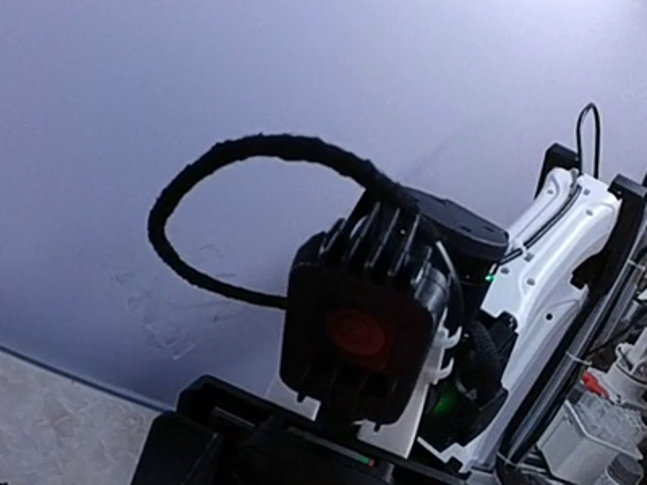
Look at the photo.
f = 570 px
Between point [367, 236] and point [252, 333], how far is it?
1. 56.8 centimeters
2. 97.9 centimeters

1.

Could you estimate how much farther point [57, 26] is from the camera than point [398, 370]?
1. 40.8 centimeters
2. 19.5 centimeters
3. 9.4 centimeters

1.

Can you tell how far point [367, 236] is from the camera?
1. 12.6 centimeters
2. 21.3 centimeters

1.

quick q: point [122, 154] under 100 centimeters from the cam?
1. Yes
2. No

1.

How far away does point [17, 208] sit from the point where this was shot?
1. 59.6 centimeters
2. 34.4 centimeters

1.

